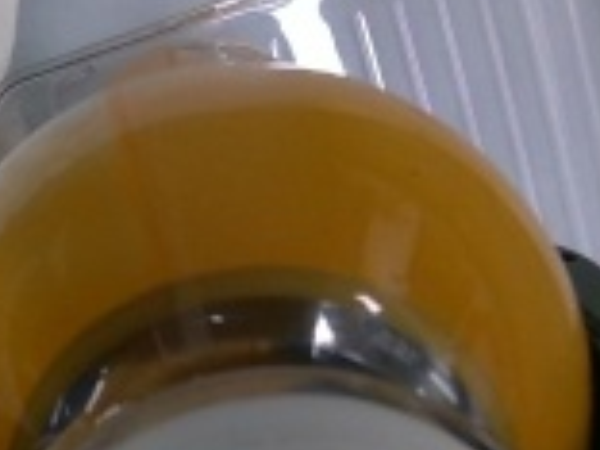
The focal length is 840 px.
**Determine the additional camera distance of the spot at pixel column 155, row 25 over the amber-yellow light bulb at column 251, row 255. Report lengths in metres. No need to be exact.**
0.14 m.

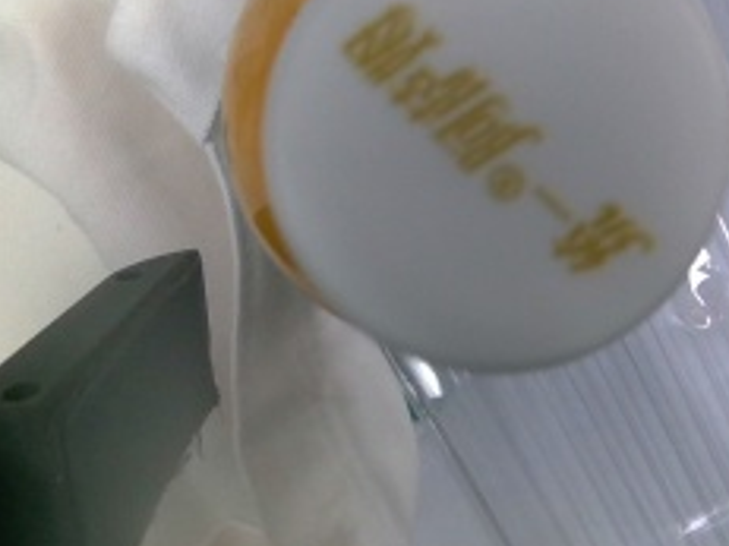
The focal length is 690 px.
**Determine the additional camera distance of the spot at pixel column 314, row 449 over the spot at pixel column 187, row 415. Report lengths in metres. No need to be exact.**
0.06 m.

